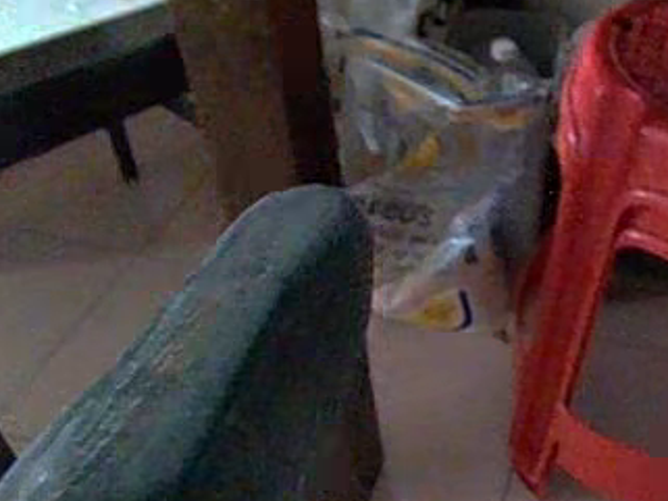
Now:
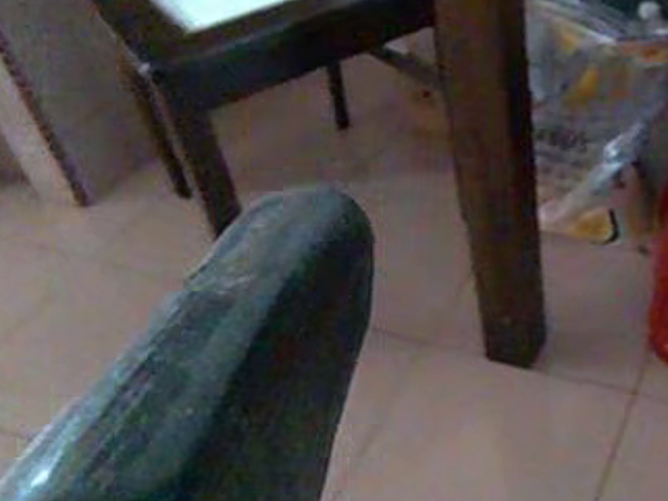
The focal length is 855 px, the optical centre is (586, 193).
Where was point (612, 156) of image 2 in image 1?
[462, 231]
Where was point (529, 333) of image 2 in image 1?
[359, 466]
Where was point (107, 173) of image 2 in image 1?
out of view
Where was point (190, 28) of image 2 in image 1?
out of view
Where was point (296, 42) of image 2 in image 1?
[9, 118]
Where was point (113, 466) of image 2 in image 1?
on the gripper
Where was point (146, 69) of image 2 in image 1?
out of view
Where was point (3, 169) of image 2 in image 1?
out of view
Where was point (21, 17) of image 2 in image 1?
out of view
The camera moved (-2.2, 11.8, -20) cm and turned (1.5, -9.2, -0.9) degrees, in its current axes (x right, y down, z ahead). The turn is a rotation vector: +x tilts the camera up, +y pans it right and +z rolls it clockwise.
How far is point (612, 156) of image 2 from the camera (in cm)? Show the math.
In image 1: (462, 231)
Lens distortion: small
With the camera's turn undone = (462, 231) rotated by (-1.5, 9.2, 0.9) degrees = (599, 252)
Parallax in y = 252 - 156 = 96 px
Pixels from centre = 252 - 193 = 59 px
Depth = (focal length * move down - pixels from centre * move ahead) / parallax = (855 * 11.8 - 59 * (-20)) / 96 = (10089 - (-1180)) / 96 = 11269 / 96 = 117.4 cm
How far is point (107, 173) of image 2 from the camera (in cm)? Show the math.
In image 1: out of view, so can't triangulate
Depth ~ 133.3 cm
